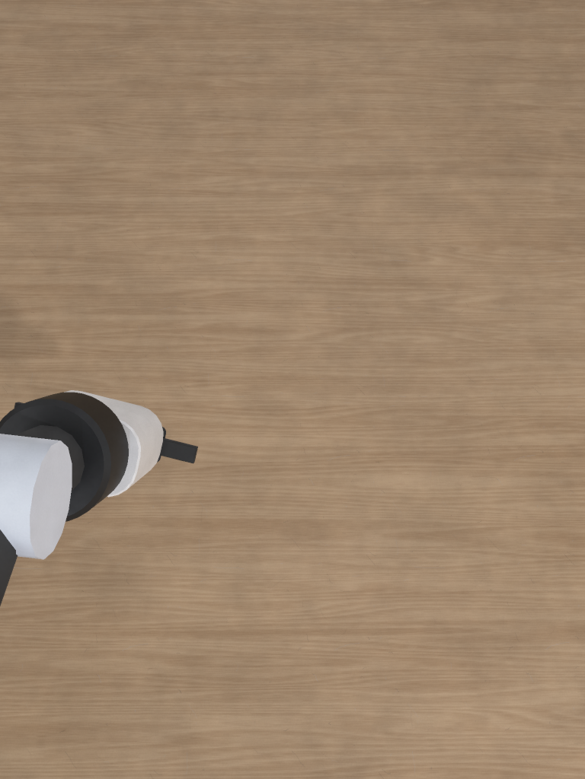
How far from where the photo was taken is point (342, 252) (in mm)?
883

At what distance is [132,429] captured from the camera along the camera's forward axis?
1.557ft

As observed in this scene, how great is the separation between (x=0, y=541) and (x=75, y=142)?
2.408 ft

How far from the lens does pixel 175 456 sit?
1.757 feet

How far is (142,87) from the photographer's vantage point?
1.022 m

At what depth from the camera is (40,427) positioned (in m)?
0.426

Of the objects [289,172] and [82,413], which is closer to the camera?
[82,413]

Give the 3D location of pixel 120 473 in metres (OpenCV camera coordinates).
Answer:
(-0.097, 0.048, 0.463)

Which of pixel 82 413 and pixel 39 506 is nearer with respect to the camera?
pixel 39 506

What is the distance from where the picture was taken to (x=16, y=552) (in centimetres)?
35.1

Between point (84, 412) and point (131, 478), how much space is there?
0.060m

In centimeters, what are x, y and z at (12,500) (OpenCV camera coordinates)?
(-11.7, 4.6, 34.0)

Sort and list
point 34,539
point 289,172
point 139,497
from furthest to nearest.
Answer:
point 289,172, point 139,497, point 34,539

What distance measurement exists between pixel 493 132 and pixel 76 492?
2.469 feet

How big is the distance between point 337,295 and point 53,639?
0.430 metres

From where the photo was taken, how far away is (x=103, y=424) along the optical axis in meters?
0.442

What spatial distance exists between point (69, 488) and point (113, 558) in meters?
0.328

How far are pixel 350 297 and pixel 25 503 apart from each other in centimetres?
55.8

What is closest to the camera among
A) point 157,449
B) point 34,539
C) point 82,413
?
point 34,539

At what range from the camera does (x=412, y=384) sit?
79.6 centimetres

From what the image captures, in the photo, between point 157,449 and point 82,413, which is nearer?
point 82,413

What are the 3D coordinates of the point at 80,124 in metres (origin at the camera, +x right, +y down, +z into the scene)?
(-0.256, -0.320, 0.985)

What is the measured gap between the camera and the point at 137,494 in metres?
0.730
